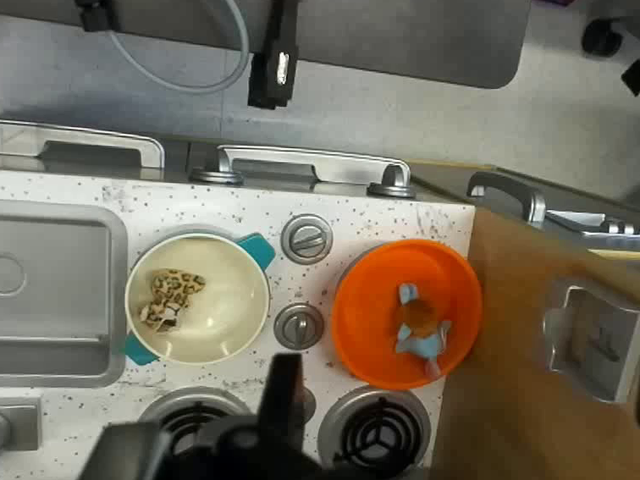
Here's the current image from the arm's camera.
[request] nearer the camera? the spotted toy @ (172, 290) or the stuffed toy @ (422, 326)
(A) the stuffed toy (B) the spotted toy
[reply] (B)
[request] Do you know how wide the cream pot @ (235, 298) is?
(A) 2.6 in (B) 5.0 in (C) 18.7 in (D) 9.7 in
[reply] (B)
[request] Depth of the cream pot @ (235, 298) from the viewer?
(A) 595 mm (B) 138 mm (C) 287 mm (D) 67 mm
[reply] (A)
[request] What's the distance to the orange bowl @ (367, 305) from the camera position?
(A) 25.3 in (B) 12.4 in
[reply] (A)
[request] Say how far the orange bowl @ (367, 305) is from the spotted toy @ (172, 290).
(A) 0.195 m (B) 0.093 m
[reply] (A)
